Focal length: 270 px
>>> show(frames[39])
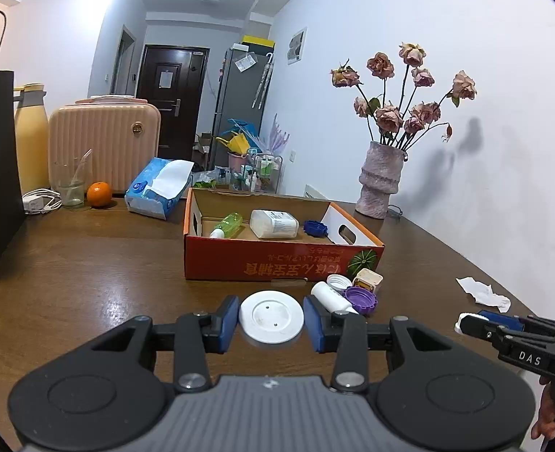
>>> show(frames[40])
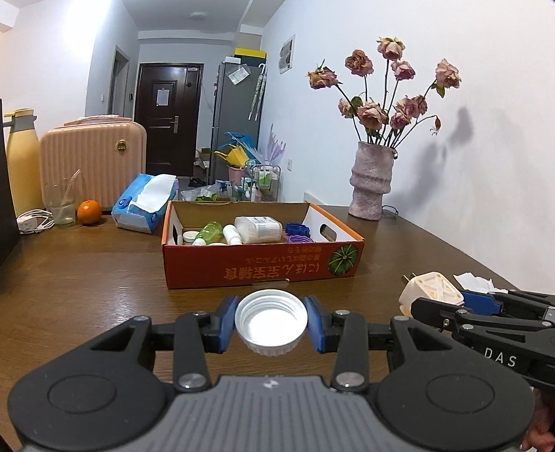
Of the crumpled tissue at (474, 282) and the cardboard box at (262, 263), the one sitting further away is the crumpled tissue.
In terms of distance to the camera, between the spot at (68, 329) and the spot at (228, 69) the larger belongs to the spot at (228, 69).
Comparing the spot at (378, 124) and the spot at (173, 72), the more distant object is the spot at (173, 72).
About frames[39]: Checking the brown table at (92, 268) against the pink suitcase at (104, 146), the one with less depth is the brown table.
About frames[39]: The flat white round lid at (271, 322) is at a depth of 13cm.
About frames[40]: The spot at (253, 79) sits 291cm from the camera.
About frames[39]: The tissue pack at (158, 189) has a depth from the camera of 52cm.
